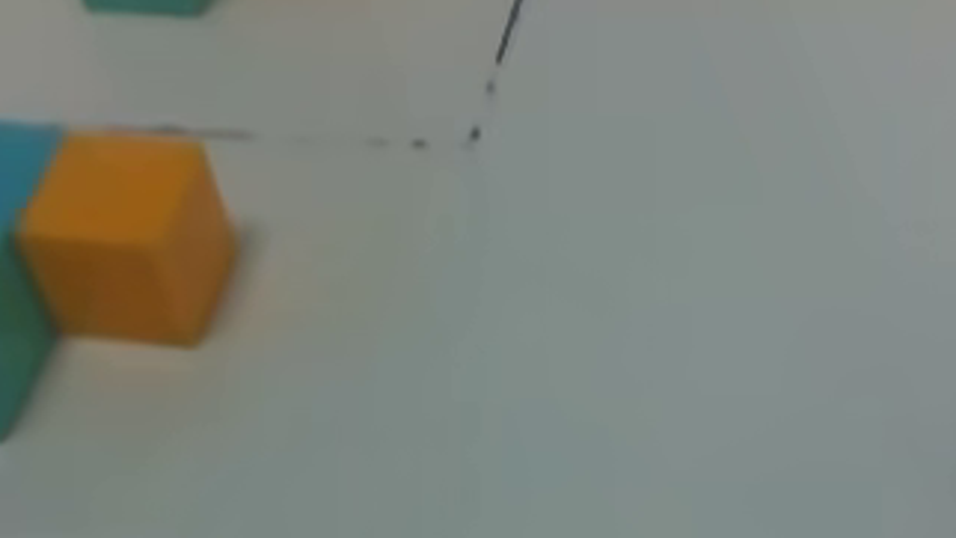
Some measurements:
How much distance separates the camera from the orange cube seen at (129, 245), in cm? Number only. 44.7
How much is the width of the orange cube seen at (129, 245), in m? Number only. 0.058
